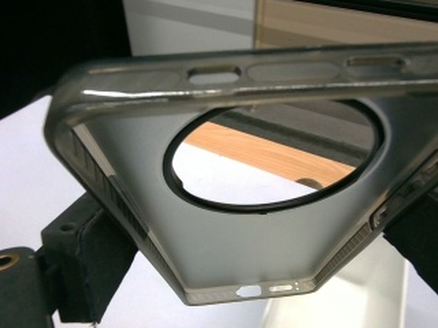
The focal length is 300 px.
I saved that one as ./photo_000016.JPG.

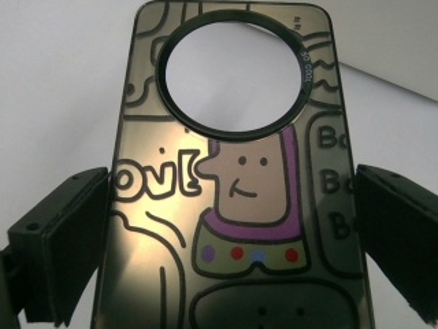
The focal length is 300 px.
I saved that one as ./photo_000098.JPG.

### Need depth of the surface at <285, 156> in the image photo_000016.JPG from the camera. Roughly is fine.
Its depth is about 51 cm.

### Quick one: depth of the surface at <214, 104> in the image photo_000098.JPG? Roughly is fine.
Roughly 21 cm from the viewpoint.

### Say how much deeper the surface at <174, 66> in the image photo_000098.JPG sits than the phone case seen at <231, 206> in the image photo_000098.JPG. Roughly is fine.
by 14 cm

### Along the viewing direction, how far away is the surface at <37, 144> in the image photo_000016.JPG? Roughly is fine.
It's roughly 52 cm from the lens.

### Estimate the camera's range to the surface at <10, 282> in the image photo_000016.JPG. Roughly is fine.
The camera is 6 cm from the surface at <10, 282> in the image photo_000016.JPG.

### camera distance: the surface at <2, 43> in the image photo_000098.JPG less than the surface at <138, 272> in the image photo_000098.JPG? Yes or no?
No

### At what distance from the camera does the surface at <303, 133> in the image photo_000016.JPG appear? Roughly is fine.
Roughly 156 cm.

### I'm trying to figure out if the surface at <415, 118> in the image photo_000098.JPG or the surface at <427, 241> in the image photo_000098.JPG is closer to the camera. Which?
That's the surface at <427, 241> in the image photo_000098.JPG.

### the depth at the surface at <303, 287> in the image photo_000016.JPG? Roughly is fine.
Close to 16 cm.

